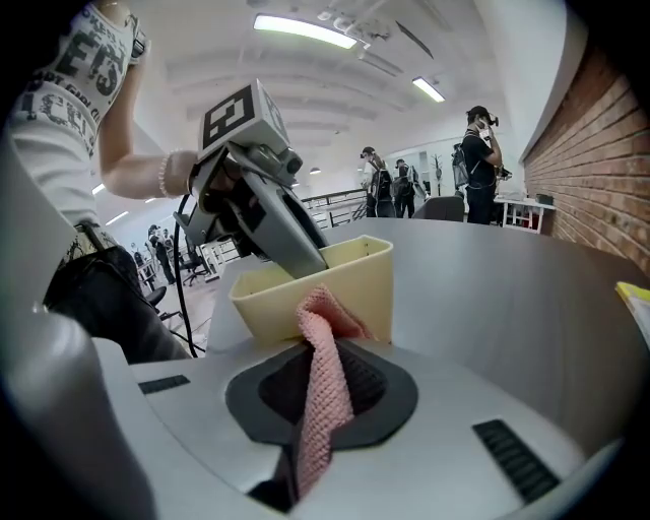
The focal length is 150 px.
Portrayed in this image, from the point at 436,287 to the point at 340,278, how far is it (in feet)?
0.652

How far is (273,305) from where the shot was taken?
3.64 inches

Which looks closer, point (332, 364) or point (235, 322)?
point (332, 364)

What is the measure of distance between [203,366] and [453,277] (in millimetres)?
407

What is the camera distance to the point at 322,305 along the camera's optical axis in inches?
4.10

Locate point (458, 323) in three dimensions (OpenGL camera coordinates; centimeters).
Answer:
(15.6, -7.9, -14.0)

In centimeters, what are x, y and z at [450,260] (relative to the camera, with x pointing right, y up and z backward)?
(25.5, -0.8, -26.8)

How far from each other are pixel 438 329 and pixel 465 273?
0.148 meters

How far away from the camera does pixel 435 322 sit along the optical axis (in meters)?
0.155

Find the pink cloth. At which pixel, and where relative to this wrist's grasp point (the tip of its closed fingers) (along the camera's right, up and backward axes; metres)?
[324,375], offset (0.005, -0.017, 0.030)

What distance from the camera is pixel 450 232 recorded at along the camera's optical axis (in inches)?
16.18

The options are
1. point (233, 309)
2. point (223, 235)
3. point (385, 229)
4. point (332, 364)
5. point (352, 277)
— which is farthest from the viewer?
point (385, 229)

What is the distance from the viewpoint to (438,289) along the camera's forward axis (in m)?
0.203

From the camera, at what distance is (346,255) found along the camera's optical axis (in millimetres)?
148

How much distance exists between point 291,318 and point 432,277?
0.813 ft

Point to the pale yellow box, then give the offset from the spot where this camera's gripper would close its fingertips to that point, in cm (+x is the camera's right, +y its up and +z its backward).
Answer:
(335, 290), offset (1.3, 3.0, 0.6)

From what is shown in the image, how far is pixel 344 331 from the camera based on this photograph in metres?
0.109

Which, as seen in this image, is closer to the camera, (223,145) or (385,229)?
(223,145)

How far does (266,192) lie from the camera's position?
102mm
